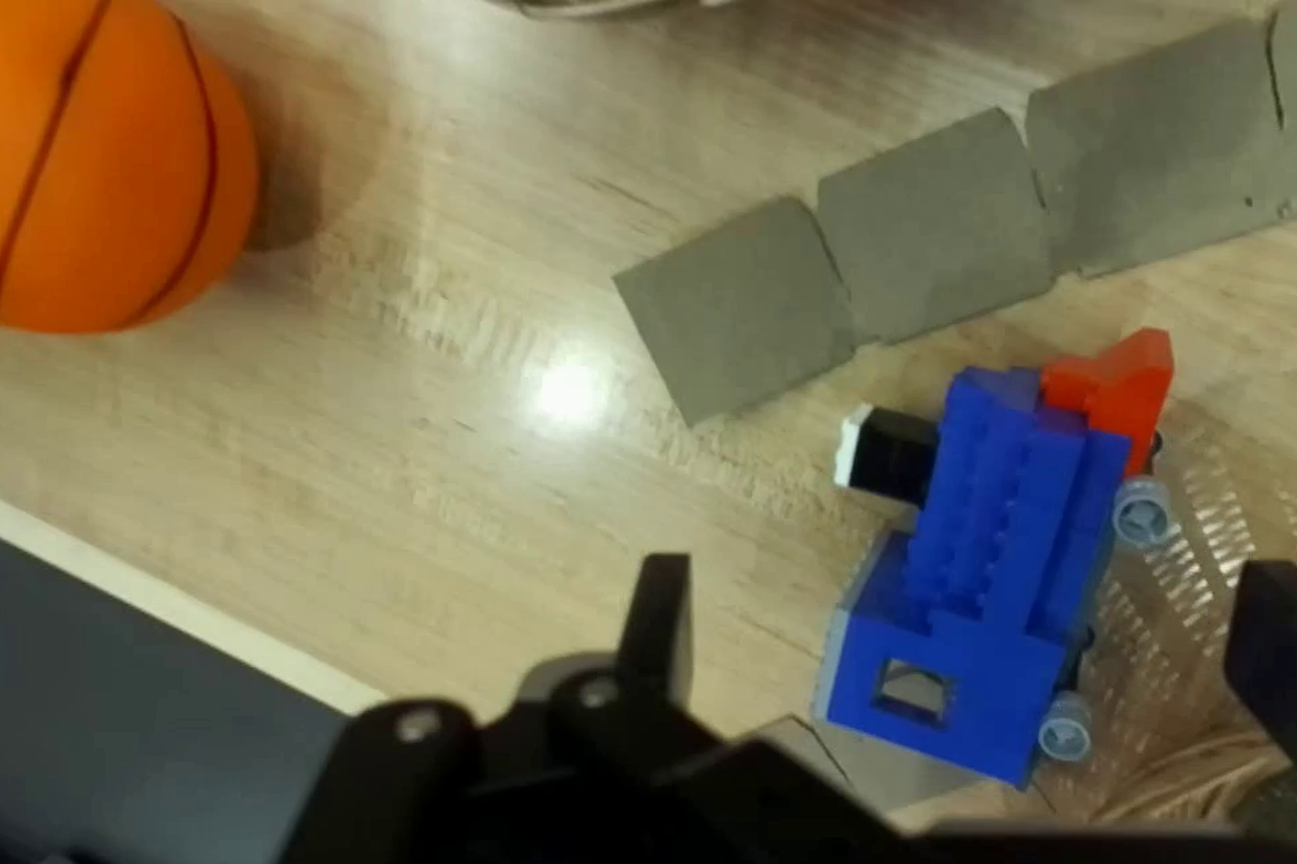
Compute the depth of the cardboard strip at (931, 213) in camera coordinates. Roughly is fine. Spell it out.

Twenty-four centimetres

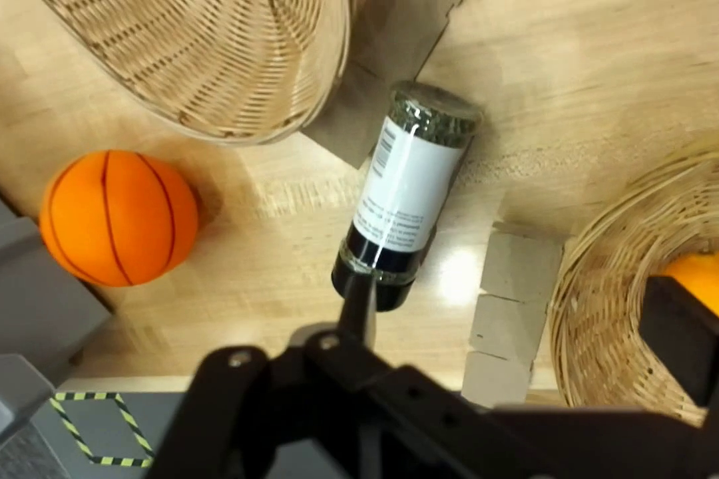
Compute the depth of the white label in camera coordinates. Roughly is fine. Spell it out.

Twenty-four centimetres

